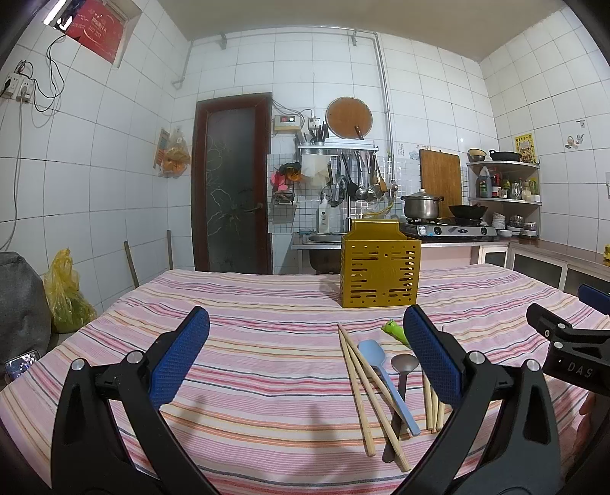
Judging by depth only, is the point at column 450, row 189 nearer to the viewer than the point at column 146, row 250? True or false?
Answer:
false
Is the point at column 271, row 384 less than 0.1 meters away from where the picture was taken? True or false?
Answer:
false
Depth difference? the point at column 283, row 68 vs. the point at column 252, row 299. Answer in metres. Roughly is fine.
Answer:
1.1
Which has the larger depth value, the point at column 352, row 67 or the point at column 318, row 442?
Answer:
point at column 352, row 67
